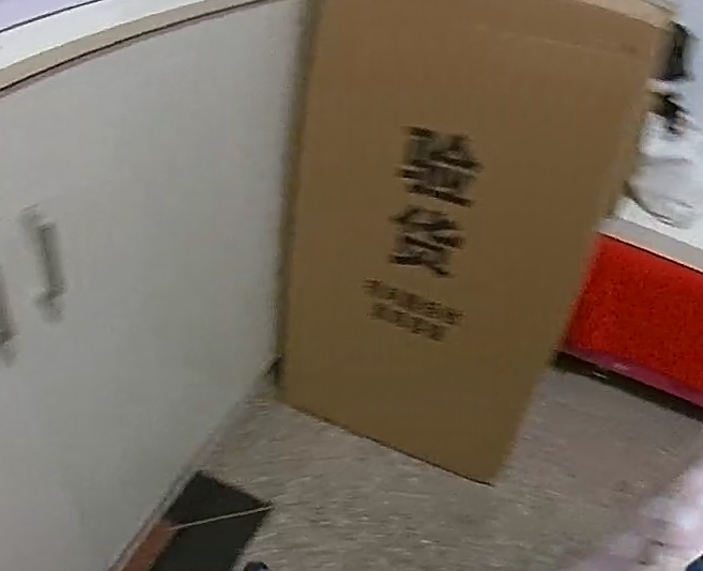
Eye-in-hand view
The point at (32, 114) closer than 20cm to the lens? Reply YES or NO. NO
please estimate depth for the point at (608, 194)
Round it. 79cm
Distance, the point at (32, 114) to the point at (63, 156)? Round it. 6cm
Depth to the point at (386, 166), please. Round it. 90cm
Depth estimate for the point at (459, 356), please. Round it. 101cm
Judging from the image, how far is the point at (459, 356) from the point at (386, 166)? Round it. 32cm
